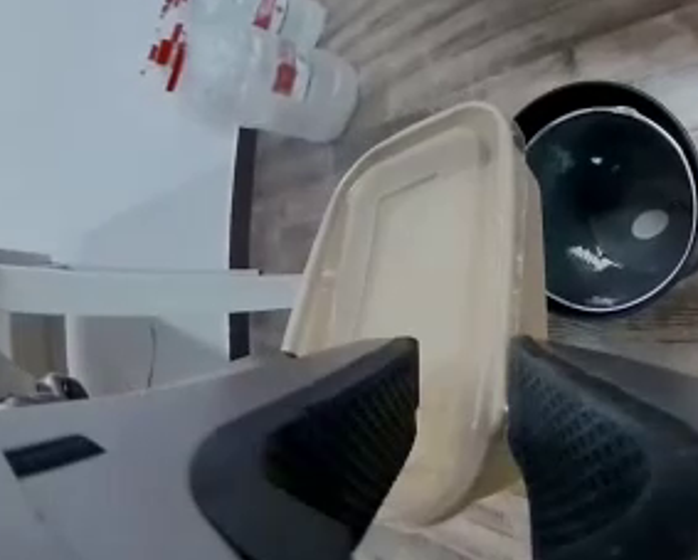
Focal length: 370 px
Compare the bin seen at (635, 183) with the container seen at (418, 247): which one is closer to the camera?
I'd say the container.
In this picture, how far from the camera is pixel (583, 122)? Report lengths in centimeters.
I'd say 31.1 centimeters.
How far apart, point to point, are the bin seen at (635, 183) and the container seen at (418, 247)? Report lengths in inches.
Just about 18.4 inches.
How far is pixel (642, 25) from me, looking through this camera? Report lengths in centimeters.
Approximately 38.2 centimeters.
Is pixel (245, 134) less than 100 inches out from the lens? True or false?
true
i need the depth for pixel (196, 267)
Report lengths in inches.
65.7 inches or so.
